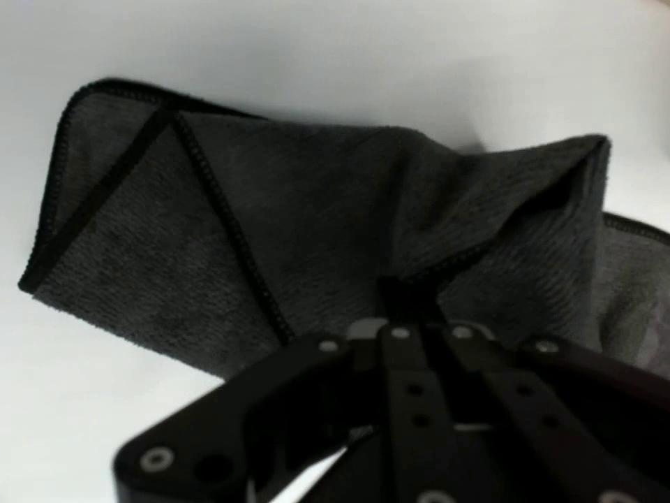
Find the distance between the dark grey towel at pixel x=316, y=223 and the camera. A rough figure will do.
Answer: 8 inches.
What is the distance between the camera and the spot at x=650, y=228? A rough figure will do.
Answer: 9 inches.
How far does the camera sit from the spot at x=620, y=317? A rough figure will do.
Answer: 9 inches.
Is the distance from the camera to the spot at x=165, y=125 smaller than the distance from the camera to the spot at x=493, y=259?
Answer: No.
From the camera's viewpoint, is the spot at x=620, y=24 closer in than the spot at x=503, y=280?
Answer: No.
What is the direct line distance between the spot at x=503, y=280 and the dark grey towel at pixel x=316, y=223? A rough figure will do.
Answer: 3 inches.
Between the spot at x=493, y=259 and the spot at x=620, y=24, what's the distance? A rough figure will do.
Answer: 5 inches.
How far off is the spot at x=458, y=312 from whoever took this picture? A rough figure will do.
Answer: 7 inches.
